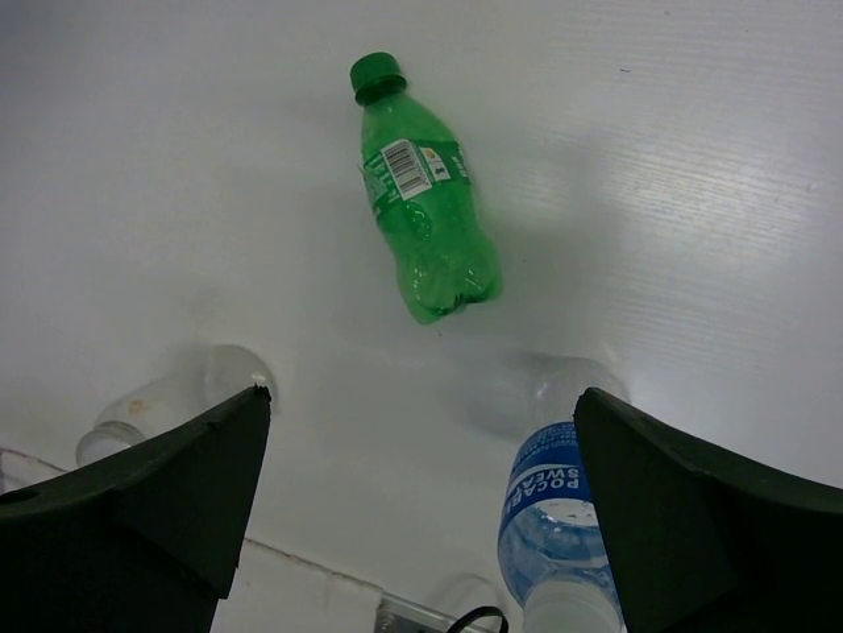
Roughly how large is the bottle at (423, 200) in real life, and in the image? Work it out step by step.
True size ≈ 15.8 cm
Opposite edges: (373, 53), (461, 310)
Size in the image = √((461 - 373)² + (310 - 53)²) = 272 px
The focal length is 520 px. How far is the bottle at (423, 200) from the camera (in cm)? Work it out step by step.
Distance = focal length · true size / size in the image = 520 · 15.8 / 272 = 30.2 cm
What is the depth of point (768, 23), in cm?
26.5
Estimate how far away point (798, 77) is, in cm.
26.8
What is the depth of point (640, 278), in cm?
31.5
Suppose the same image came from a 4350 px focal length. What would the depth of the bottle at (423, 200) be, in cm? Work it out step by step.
Distance = focal length · true size / size in the image = 4350 · 15.8 / 272 = 252.7 cm
